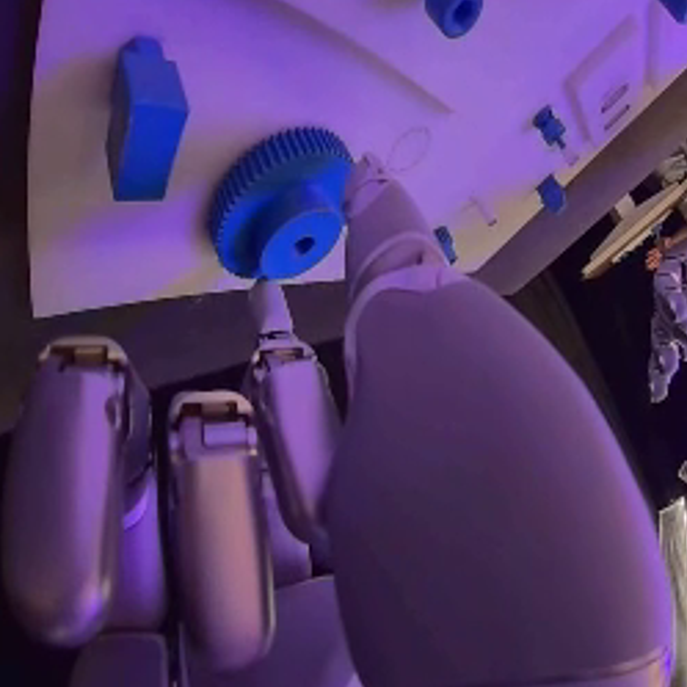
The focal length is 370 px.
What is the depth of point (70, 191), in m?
0.088
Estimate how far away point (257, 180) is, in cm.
11.7
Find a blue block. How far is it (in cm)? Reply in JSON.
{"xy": [144, 114], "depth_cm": 6.4}
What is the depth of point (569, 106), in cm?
19.8
